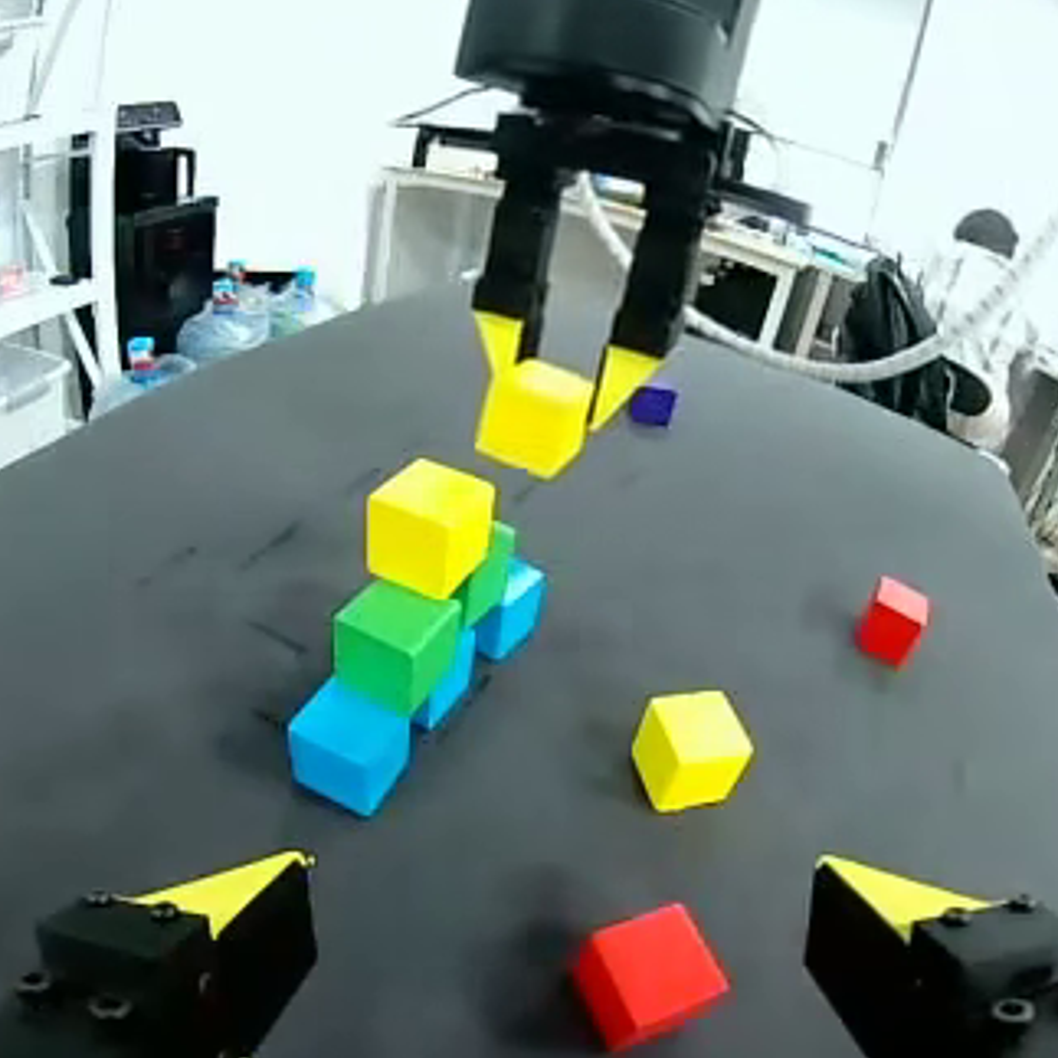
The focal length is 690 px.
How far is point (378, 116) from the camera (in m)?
2.18
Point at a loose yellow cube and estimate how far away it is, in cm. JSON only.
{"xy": [689, 748], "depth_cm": 23.2}
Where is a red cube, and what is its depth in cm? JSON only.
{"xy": [650, 967], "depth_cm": 16.8}
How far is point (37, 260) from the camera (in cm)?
127.1
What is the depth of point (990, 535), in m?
0.51
